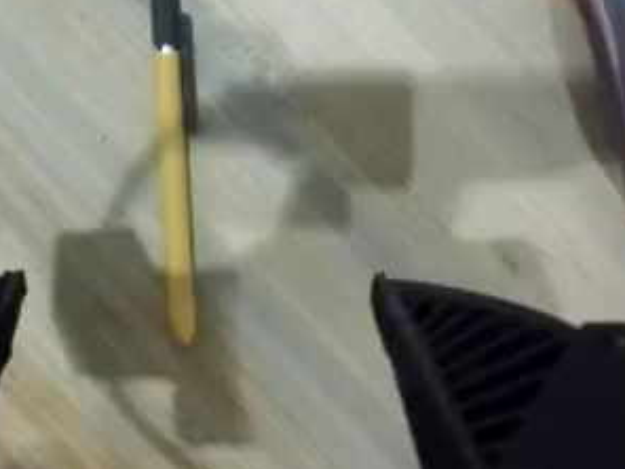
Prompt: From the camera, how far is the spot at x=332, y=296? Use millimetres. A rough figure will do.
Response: 304 mm

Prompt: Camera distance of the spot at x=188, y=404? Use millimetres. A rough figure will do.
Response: 313 mm

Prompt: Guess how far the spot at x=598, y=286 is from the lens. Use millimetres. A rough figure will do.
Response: 300 mm

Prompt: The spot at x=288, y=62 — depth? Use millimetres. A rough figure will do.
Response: 287 mm

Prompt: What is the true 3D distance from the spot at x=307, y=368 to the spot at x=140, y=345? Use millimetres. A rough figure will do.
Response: 68 mm

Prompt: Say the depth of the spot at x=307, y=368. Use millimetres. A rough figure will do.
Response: 309 mm

